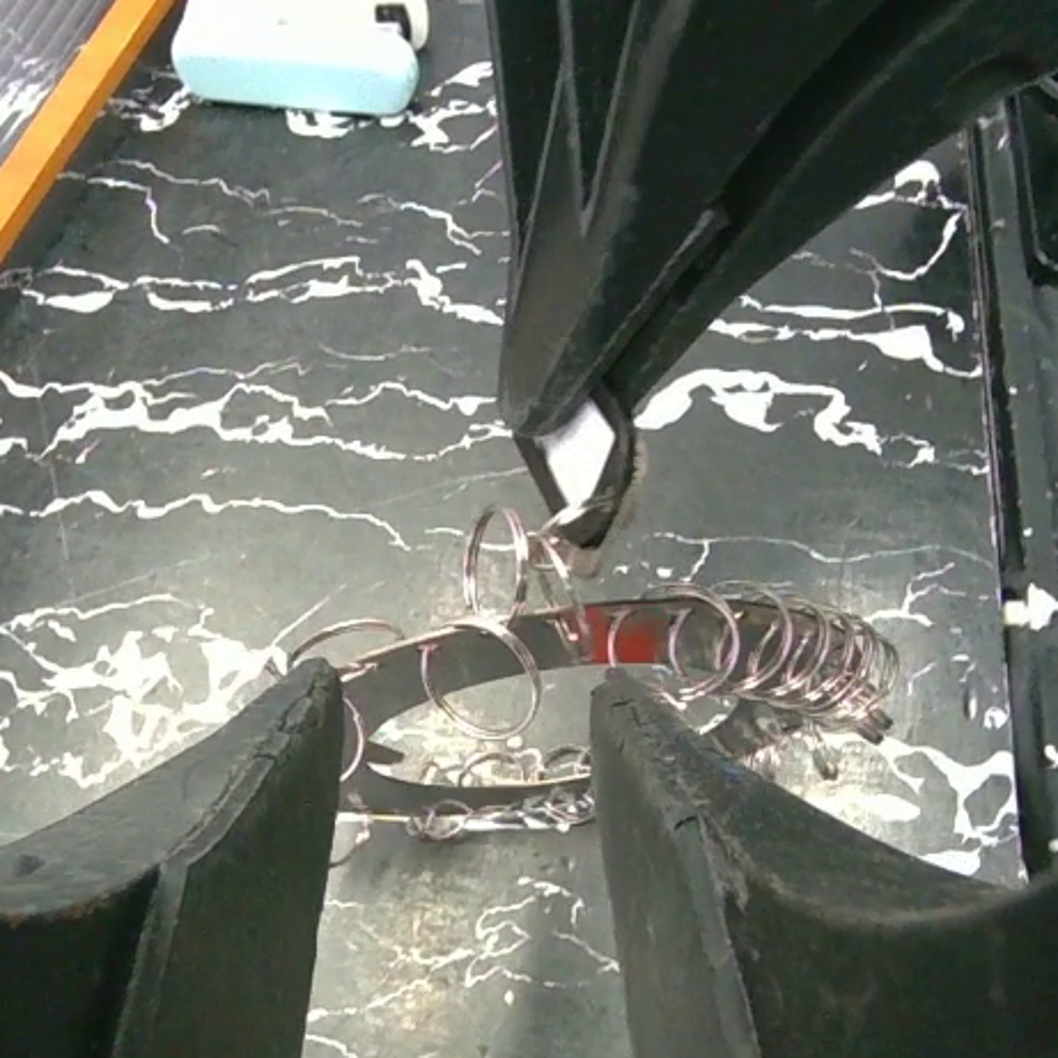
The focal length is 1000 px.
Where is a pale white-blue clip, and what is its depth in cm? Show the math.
Position in the image: (292, 58)
Opposite edges: (170, 58), (418, 58)
Span in pixels = 418 - 170 = 248 px
Real span ≈ 10.7 cm
Depth = focal length * real span / span in pixels = 1000 * 10.7 / 248 = 43.1 cm
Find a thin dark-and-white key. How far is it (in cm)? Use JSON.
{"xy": [581, 467], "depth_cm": 14.5}
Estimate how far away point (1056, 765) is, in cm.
28.7
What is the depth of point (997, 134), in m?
0.383
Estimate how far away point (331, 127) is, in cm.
42.1
